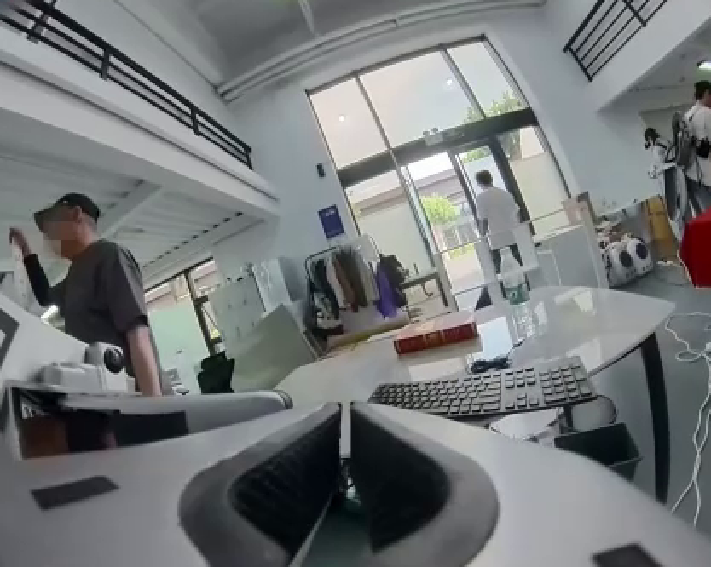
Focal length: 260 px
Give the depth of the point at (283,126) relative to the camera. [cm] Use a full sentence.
The distance between the lens and the point at (283,126) is 373.0 centimetres.

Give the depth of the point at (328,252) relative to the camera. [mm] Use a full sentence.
Measured from the camera, the point at (328,252) is 3536 millimetres away.

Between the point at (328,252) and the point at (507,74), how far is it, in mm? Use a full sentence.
Taking depth into account, the point at (507,74) and the point at (328,252) are 4261 millimetres apart.

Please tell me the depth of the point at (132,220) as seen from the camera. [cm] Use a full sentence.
The distance between the lens and the point at (132,220) is 265.4 centimetres.

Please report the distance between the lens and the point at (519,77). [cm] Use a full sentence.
The camera is separated from the point at (519,77) by 308.9 centimetres.

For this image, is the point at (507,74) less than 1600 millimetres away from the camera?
no

